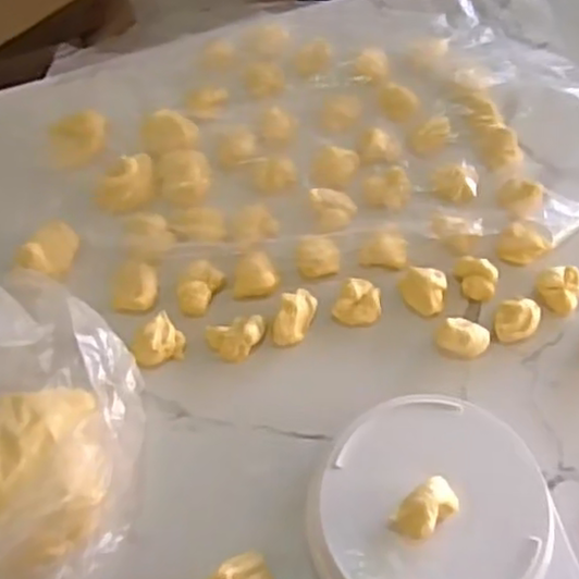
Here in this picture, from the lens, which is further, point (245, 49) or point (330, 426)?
point (245, 49)

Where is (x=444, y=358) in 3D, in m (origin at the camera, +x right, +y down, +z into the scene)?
(0.104, 0.046, 0.503)

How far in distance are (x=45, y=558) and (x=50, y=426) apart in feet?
0.24

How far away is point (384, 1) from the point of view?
2.231 ft

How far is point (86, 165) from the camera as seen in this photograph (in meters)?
0.57

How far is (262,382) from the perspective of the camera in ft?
1.66

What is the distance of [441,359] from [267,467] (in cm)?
13.4

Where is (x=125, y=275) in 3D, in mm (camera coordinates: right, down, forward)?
(-113, -10, 530)

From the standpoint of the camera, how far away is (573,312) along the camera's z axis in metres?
0.52

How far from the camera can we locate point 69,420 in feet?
1.49

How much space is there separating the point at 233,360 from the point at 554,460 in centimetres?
21.6

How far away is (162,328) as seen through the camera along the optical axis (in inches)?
19.83

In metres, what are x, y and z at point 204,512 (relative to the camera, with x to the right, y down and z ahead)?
(-0.052, 0.136, 0.470)

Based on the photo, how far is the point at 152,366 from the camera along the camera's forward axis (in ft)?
1.64

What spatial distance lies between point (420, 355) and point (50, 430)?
23.6 centimetres

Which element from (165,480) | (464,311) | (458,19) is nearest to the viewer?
(165,480)

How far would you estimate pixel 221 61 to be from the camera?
62.2cm

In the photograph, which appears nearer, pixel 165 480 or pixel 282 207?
pixel 165 480

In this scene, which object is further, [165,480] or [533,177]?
[533,177]

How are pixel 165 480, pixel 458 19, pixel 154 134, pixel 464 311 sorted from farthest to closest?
pixel 458 19 > pixel 154 134 > pixel 464 311 > pixel 165 480

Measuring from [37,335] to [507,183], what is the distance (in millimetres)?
347

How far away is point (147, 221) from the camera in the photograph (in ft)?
1.82

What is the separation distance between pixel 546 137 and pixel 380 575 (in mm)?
361
